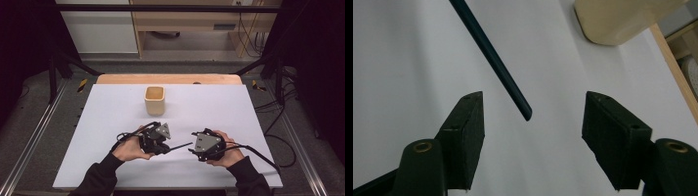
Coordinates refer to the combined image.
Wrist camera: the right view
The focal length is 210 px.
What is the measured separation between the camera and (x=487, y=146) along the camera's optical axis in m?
0.180

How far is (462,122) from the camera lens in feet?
0.238

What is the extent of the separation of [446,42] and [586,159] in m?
0.184

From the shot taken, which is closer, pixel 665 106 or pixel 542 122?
pixel 542 122

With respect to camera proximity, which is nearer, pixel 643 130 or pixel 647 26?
pixel 643 130

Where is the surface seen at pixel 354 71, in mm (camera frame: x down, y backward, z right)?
(-19, -151, -128)

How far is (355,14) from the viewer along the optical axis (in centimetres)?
16.6

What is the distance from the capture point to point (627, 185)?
3.02 inches

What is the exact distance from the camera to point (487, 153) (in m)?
0.178

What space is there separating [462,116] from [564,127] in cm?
16.6

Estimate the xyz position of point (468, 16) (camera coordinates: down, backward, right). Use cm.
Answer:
(-4.4, -11.3, -3.1)

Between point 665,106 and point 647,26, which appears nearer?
point 647,26

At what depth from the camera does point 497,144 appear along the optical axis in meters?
0.185

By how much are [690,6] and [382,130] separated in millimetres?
1548

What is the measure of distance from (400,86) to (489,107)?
0.075m

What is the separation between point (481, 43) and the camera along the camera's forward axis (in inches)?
4.38

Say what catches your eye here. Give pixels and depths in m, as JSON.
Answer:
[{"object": "pen", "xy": [490, 51], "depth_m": 0.111}, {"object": "cup", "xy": [632, 7], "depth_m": 0.241}]

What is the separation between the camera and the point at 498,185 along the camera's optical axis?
0.566ft
